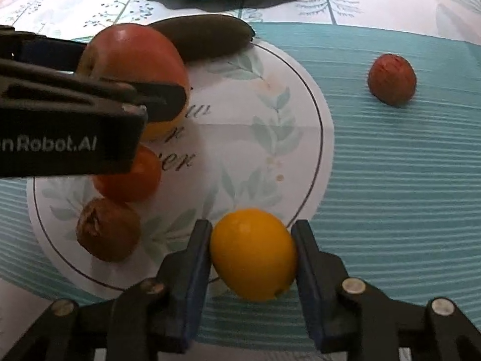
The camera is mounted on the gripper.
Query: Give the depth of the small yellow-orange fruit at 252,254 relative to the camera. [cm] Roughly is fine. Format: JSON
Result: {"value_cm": 10}
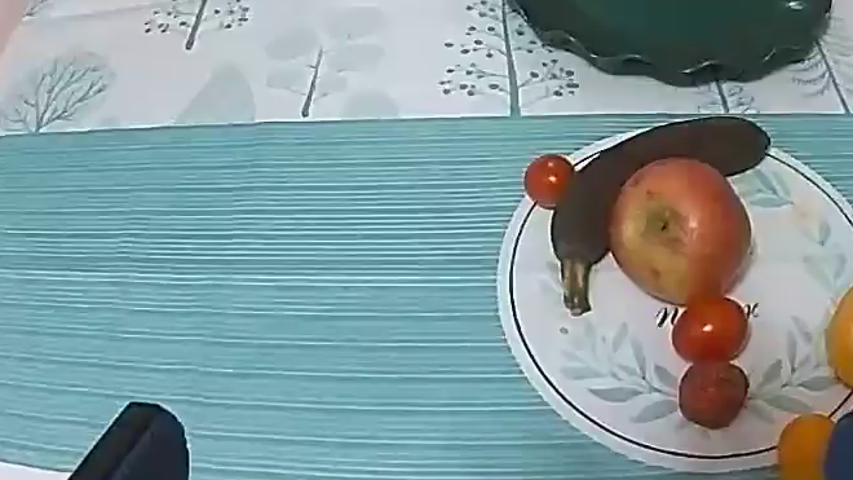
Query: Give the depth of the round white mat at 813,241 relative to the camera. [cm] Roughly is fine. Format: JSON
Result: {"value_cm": 41}
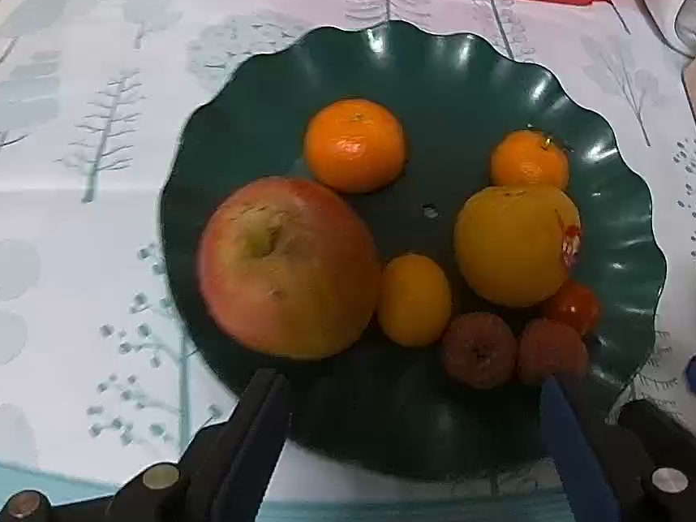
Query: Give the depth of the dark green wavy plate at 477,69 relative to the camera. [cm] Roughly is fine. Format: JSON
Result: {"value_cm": 28}
